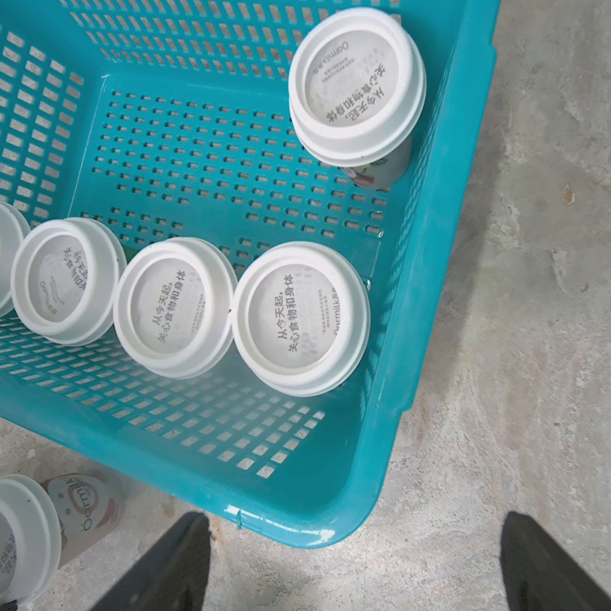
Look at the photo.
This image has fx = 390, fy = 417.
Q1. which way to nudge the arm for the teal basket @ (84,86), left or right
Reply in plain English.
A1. Hmm, left.

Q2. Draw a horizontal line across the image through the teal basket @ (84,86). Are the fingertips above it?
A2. No.

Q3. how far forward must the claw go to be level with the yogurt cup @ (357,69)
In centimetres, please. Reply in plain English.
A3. The yogurt cup @ (357,69): 17.6 cm.

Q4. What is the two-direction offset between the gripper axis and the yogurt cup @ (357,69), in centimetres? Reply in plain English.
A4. Approximately 0.1 cm left and 10.1 cm up.

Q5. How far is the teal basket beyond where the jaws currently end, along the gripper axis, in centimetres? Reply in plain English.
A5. Around 30.6 cm forward.

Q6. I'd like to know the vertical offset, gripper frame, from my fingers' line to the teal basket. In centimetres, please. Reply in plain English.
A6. 9.7 cm up.

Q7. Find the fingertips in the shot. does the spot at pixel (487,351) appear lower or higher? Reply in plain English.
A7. The spot at pixel (487,351) is higher in the shot.

